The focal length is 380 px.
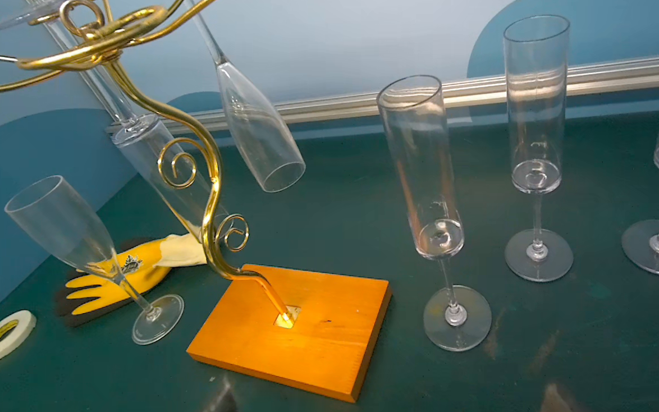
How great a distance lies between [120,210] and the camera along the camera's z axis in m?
0.829

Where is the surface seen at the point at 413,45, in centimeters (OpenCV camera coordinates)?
(13.7, -23.8, 58.0)

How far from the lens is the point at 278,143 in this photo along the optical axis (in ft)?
1.303

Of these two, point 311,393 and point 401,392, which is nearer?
point 401,392

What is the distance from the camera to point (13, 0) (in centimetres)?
76.9

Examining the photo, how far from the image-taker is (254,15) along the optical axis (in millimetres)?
658

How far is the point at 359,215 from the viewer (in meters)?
0.554

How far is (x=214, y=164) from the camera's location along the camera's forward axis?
1.122ft

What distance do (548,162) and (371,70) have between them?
395 mm

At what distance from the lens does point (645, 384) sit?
282 millimetres

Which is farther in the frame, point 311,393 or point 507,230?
point 507,230

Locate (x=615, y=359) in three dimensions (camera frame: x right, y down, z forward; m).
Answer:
(0.251, 0.126, 0.303)

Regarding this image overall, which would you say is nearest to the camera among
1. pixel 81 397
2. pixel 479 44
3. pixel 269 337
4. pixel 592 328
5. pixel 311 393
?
pixel 592 328

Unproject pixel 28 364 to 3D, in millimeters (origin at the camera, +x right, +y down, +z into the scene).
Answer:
(-400, 199, 579)

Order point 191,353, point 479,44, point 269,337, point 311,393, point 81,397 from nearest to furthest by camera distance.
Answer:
point 311,393, point 269,337, point 191,353, point 81,397, point 479,44

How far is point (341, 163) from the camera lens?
67.3 centimetres

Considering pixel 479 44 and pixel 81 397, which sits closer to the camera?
pixel 81 397

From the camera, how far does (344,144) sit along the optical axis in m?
0.717

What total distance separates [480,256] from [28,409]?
57.1 centimetres

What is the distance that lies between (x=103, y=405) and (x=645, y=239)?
63.0 centimetres

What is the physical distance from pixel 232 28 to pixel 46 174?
0.467 metres

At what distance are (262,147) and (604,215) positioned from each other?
39.6 centimetres

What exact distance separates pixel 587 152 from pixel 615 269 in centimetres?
19.2
